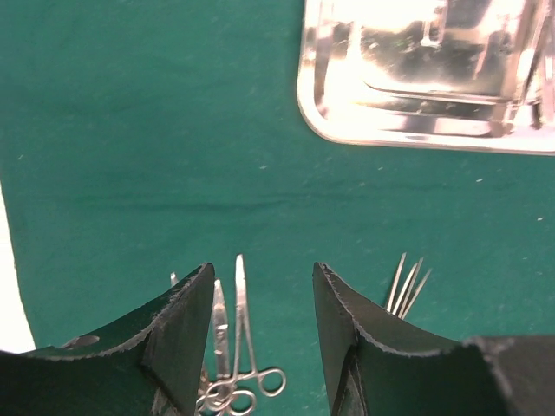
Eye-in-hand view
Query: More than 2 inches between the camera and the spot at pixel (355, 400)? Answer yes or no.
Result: yes
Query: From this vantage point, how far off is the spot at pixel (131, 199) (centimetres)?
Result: 23.1 centimetres
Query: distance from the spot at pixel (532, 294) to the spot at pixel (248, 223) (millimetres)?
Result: 280 millimetres
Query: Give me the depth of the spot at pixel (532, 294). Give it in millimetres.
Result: 317 millimetres
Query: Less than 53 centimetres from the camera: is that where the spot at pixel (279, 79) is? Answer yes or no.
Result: yes
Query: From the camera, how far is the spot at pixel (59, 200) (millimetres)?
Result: 223 millimetres
